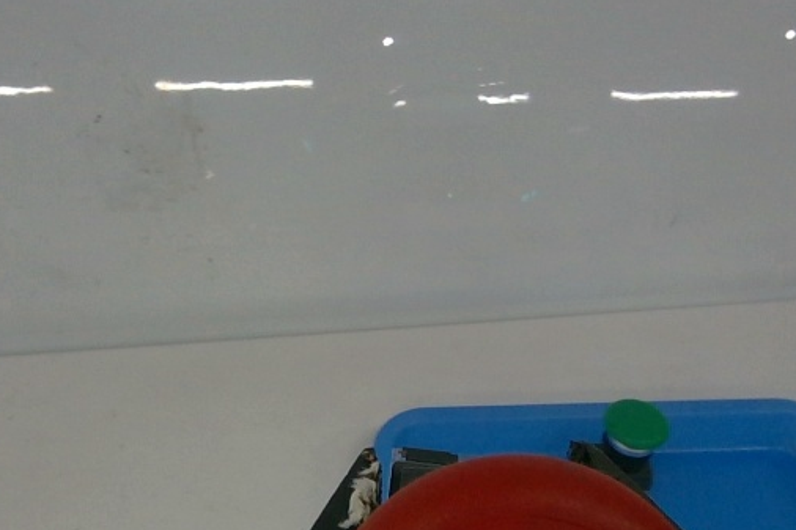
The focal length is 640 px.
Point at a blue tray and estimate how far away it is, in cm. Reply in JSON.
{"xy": [773, 488], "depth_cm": 43.6}
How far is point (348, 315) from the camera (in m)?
0.581
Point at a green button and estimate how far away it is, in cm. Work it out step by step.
Location: (636, 425)
Edges: (606, 425), (667, 425)
Apparent span = 667 - 606 = 61 px
True span ~ 3.7 cm
Depth = focal length * true span / apparent span = 640 * 3.7 / 61 = 38.8 cm
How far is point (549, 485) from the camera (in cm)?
6.7
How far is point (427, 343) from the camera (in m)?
0.558
